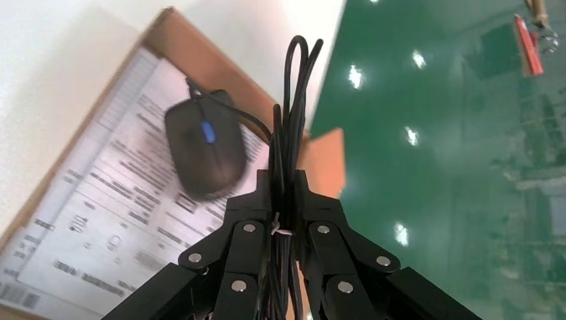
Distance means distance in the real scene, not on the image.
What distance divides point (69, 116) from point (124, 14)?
0.088 m

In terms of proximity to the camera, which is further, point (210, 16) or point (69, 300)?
point (210, 16)

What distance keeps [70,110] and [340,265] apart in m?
0.203

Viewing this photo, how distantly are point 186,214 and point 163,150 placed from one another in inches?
1.94

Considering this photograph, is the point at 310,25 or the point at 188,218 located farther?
the point at 310,25

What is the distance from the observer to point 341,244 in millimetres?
106

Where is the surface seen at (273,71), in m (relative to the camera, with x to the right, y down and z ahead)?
(-0.009, -0.082, 0.346)

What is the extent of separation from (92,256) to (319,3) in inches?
13.45

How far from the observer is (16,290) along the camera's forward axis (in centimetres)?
18.4

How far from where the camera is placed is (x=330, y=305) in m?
0.084

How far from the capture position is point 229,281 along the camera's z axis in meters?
0.087

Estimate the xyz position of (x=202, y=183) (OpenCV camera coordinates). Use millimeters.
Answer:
(-54, 16, 240)

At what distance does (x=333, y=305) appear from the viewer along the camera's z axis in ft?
0.268

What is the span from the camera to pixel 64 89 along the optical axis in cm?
22.2

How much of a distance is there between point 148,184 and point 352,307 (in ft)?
0.648

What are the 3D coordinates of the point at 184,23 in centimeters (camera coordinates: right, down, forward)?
(-6.5, -9.0, 24.0)

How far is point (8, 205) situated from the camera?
7.50 inches

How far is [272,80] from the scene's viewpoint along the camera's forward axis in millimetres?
342

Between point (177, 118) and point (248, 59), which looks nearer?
point (177, 118)

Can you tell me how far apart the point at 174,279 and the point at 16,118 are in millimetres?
179

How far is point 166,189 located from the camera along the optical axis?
25.3 cm
